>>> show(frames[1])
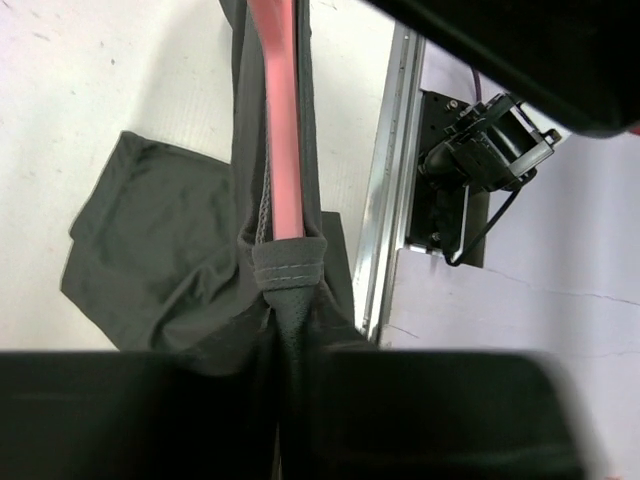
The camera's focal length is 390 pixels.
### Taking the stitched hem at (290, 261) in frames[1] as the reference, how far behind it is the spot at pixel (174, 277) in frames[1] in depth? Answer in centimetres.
28.1 centimetres.

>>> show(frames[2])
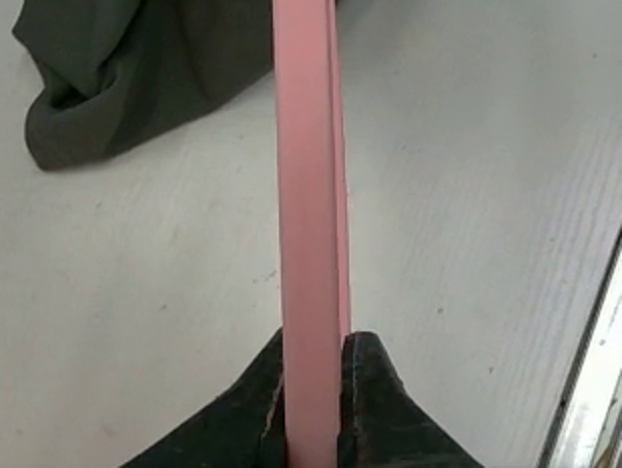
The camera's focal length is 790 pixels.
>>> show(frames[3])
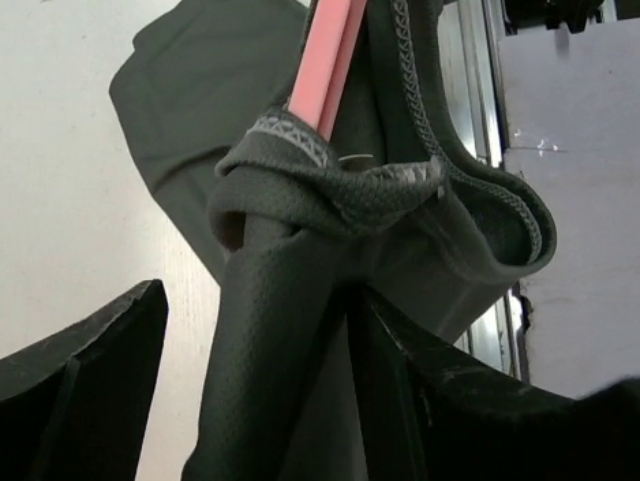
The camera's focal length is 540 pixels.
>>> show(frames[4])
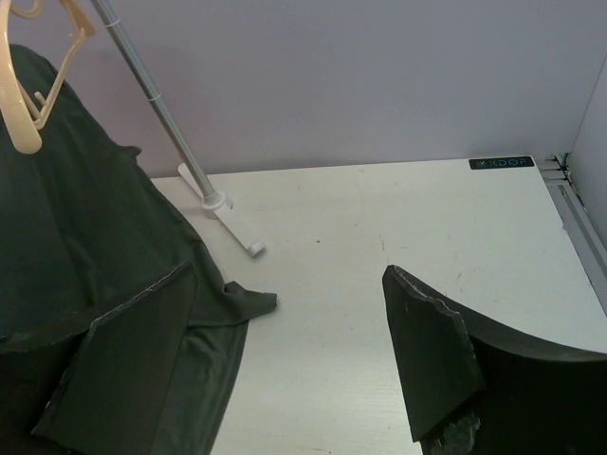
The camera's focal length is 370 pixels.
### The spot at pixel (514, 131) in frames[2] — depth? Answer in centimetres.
40.0 centimetres.

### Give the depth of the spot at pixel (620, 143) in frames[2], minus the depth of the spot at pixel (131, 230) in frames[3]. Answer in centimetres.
-7.7 centimetres.

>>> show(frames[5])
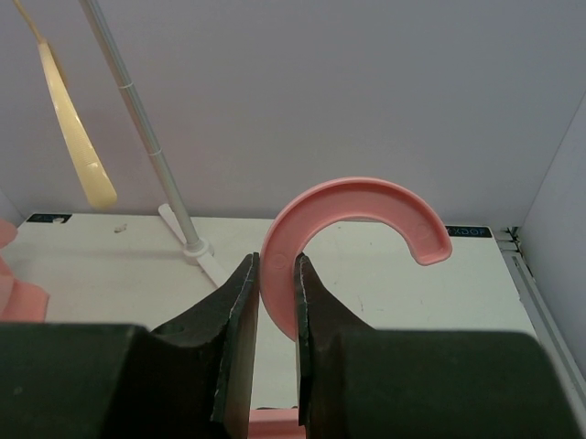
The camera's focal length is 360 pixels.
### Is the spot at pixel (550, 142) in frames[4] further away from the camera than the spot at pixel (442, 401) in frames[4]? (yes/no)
Yes.

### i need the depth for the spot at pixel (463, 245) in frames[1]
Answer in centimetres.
48.5 centimetres.

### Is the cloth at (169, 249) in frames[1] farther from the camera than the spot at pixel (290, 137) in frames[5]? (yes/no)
No.

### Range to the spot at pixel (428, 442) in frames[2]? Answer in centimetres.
9.0 centimetres.

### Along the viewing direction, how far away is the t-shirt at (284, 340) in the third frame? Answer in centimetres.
10.5 centimetres.

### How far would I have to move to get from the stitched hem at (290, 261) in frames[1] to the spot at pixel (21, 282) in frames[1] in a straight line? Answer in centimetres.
36.0 centimetres.

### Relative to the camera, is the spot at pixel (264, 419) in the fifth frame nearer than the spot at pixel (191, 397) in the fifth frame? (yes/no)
No.

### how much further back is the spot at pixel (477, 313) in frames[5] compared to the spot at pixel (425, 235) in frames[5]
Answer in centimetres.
46.4 centimetres.

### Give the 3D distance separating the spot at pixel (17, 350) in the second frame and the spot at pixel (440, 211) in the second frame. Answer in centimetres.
22.7 centimetres.

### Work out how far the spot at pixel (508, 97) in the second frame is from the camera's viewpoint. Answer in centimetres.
40.4 centimetres.

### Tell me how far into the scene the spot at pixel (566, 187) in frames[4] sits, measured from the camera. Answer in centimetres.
65.6 centimetres.

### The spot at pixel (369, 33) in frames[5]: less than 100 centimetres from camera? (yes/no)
Yes.

